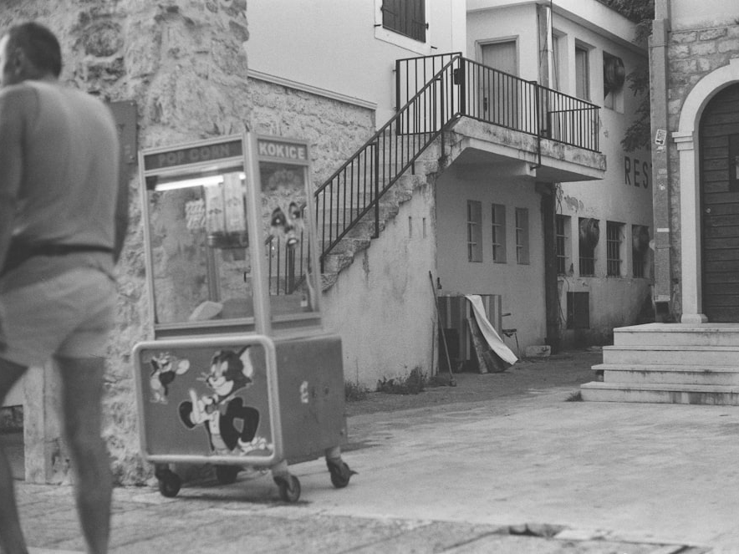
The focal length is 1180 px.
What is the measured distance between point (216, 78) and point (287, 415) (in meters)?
2.22

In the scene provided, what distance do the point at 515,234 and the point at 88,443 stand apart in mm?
18202

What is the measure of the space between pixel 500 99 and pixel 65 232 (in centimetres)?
1607

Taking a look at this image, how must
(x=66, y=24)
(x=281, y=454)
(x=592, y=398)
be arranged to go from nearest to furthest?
(x=281, y=454)
(x=66, y=24)
(x=592, y=398)

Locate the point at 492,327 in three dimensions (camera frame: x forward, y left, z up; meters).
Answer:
(17.98, -1.87, -0.76)

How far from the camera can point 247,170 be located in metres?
6.06

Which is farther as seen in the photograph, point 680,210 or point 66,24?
point 680,210

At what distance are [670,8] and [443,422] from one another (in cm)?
683

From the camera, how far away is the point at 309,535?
5.22m

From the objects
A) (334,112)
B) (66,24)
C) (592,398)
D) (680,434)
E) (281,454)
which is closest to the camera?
(281,454)

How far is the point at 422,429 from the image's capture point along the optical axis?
9.65 metres

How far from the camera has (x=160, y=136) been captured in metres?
6.79

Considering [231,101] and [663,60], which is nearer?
[231,101]

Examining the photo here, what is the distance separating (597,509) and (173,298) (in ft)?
8.52

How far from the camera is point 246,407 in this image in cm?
617

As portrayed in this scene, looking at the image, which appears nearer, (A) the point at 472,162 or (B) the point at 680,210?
(B) the point at 680,210

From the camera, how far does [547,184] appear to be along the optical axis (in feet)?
73.1

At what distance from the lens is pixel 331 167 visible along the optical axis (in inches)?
636

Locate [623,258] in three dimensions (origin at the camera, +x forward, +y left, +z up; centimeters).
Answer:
(2600, -558, 40)

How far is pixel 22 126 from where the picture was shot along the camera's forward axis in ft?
12.3

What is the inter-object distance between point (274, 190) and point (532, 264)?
16185 millimetres

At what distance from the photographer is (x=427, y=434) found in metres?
9.27

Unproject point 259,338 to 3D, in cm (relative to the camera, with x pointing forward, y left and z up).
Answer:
(606, 56, -32)
